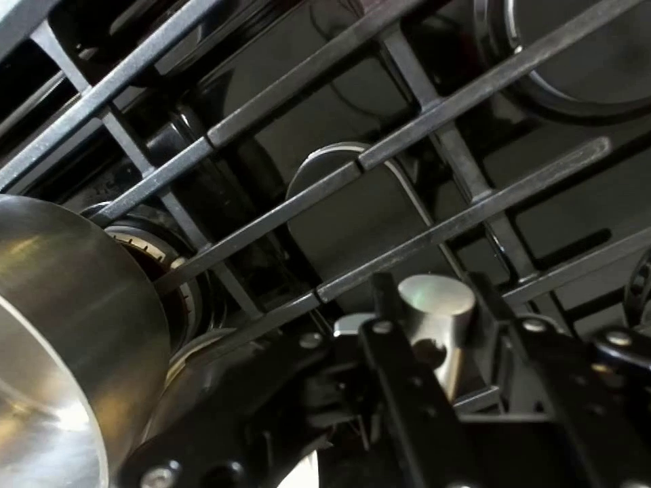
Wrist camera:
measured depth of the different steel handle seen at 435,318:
15.3 centimetres
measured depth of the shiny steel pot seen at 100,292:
24.7 centimetres
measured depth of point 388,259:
26.2 centimetres
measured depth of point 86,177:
34.6 centimetres
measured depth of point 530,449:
8.7 centimetres
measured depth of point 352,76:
27.6 centimetres
